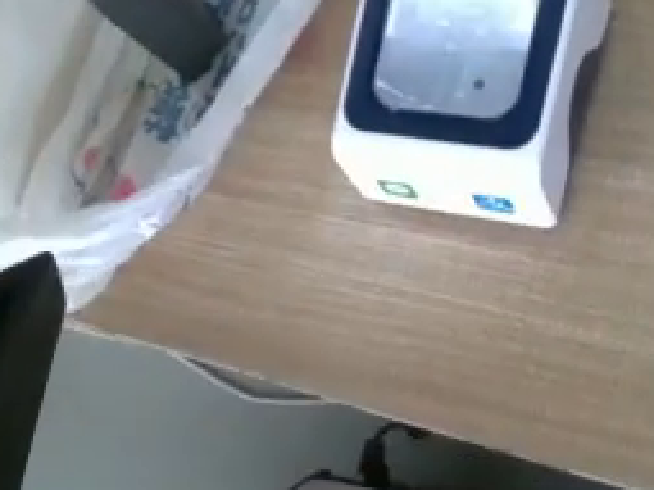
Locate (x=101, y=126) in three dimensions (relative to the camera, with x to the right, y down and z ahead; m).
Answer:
(-0.130, -0.067, 0.488)

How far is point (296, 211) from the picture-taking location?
0.433 metres

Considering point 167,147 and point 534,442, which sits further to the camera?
point 167,147

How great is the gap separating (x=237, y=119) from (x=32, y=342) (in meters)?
0.300

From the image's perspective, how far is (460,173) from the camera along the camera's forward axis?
352mm

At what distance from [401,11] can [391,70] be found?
2.6 centimetres

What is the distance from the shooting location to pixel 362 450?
3.752ft

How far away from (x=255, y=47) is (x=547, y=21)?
148 millimetres

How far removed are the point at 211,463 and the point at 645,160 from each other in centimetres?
99.2

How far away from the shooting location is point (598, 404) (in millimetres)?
350

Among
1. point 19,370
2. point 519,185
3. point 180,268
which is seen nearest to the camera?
point 19,370

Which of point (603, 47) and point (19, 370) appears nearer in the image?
point (19, 370)

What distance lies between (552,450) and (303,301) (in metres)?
0.140

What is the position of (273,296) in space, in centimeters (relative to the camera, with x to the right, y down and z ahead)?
(-2.7, 2.7, 42.6)

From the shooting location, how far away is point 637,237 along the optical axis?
0.363 metres

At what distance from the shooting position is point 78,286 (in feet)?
1.432

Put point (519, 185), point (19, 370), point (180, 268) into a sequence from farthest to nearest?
point (180, 268) → point (519, 185) → point (19, 370)

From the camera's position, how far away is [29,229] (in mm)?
394

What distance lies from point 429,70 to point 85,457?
1.145 meters

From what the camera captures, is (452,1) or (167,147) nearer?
(452,1)

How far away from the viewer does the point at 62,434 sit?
135.9cm

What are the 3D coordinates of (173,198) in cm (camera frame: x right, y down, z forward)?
(-7.2, -2.1, 39.2)

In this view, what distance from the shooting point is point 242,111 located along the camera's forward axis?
1.309 feet
